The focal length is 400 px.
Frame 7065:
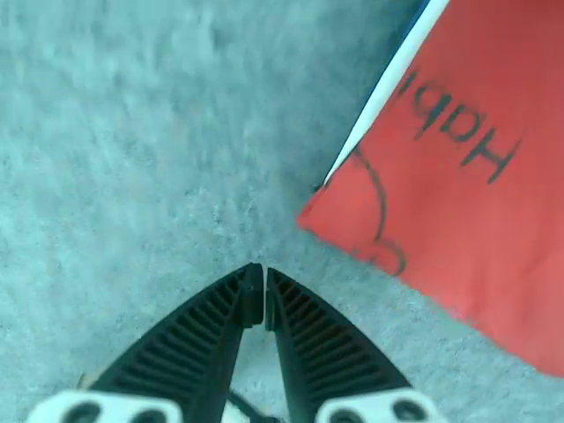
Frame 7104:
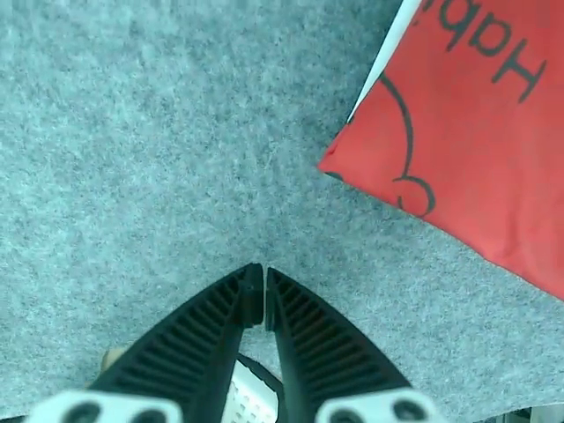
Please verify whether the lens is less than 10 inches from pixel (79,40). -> yep
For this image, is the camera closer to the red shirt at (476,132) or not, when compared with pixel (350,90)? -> yep
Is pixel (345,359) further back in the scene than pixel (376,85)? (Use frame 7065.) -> nope
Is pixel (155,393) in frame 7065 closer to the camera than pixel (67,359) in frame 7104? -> yep
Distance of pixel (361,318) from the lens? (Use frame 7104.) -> 9.6 inches
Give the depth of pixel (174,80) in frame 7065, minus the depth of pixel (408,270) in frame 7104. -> -1.8 inches
